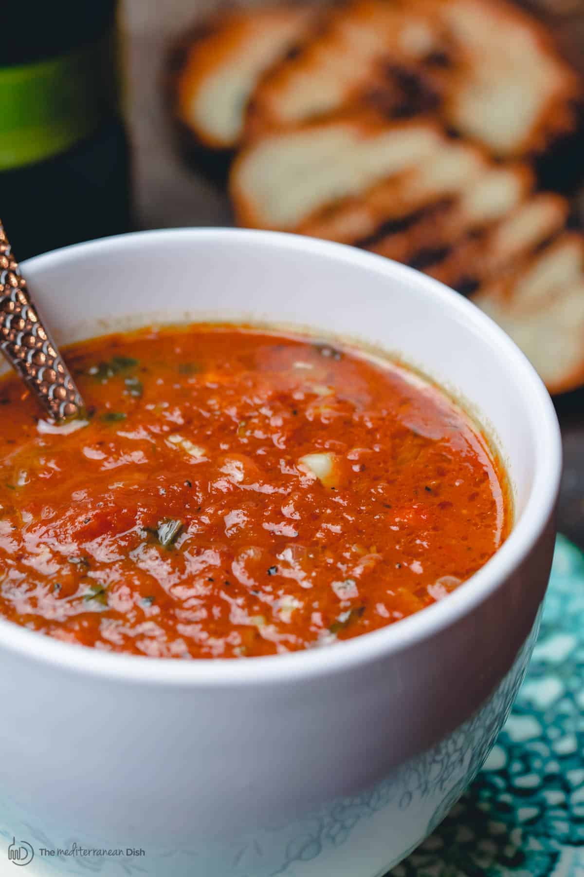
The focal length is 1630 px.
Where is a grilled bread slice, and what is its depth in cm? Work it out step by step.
Position in the image: (326, 167)
Edges: (231, 197), (441, 131)
Apparent span = √((441 − 231)² + (197 − 131)²) = 220 px
Actual span ≈ 7.5 cm
Depth = focal length × actual span ÷ apparent span = 1630 × 7.5 ÷ 220 = 55.6 cm
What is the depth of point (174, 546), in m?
0.35
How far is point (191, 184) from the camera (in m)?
0.58
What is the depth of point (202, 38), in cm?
58.1
